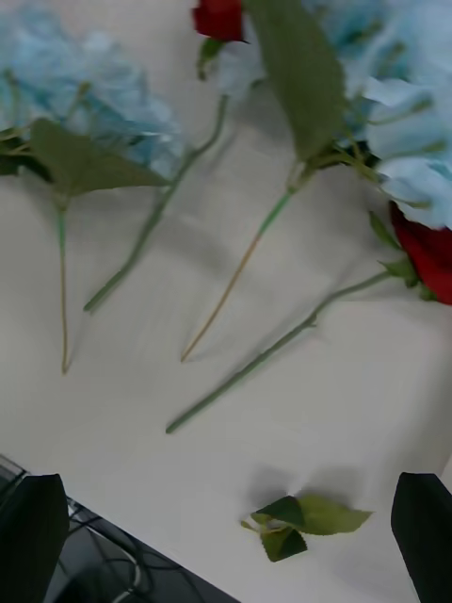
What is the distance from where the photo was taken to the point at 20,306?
0.365 m

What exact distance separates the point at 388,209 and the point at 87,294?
26.2 centimetres

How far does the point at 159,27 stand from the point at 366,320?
0.278 metres

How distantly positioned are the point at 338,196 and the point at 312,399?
6.24 inches

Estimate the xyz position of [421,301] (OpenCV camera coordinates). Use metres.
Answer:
(0.144, -0.001, 0.265)

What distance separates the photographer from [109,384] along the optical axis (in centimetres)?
35.0

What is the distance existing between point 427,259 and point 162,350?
219 mm

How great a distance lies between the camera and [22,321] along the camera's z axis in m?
0.367

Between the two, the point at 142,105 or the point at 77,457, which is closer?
the point at 142,105

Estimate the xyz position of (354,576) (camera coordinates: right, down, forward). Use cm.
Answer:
(11.3, 23.2, 31.0)

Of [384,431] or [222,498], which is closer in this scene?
[384,431]

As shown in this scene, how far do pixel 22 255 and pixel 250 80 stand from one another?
262 mm

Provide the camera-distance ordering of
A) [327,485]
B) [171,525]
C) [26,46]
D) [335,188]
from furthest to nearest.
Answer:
[171,525]
[327,485]
[335,188]
[26,46]

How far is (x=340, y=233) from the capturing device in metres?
0.273

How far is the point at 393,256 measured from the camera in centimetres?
26.6

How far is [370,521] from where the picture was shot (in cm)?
29.9

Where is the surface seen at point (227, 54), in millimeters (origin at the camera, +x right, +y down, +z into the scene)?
(4, -150, 221)

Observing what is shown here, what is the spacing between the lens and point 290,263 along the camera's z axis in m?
0.286

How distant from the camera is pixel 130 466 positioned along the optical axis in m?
0.357

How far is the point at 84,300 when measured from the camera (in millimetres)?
343

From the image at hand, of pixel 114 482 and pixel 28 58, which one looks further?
pixel 114 482

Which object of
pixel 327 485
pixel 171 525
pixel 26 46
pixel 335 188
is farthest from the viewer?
pixel 171 525

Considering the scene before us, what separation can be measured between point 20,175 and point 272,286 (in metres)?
0.255
